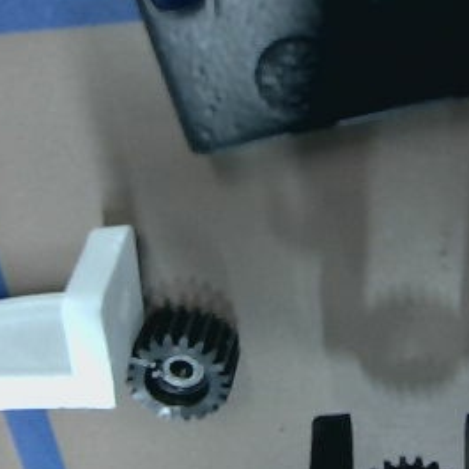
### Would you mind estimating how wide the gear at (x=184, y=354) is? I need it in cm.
2.0 centimetres

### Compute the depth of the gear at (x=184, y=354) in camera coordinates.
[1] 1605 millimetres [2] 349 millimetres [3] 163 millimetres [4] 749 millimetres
3

